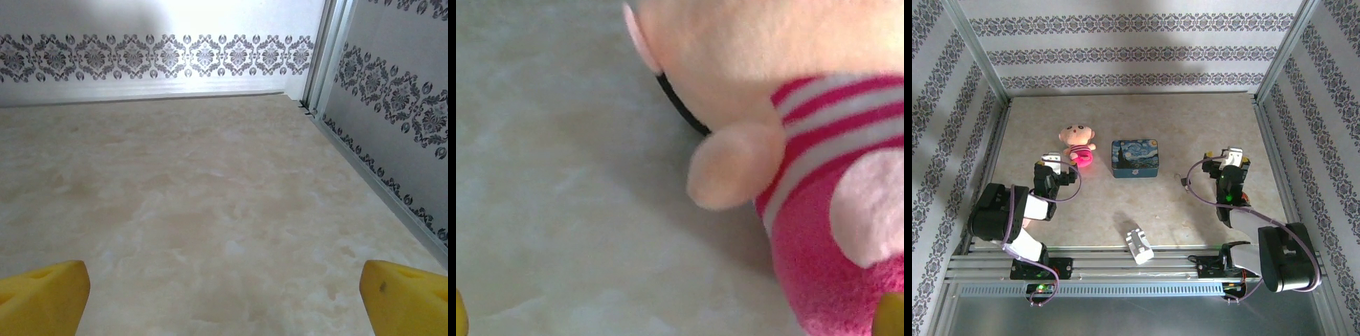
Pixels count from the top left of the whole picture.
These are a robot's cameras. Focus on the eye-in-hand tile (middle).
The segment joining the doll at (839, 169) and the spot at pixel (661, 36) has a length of eighty millimetres.
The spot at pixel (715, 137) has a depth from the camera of one hundred twenty-two millimetres.
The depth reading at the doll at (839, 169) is one hundred thirteen millimetres.
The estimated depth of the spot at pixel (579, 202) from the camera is one hundred eighty-seven millimetres.
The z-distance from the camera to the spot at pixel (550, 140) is two hundred fifteen millimetres.
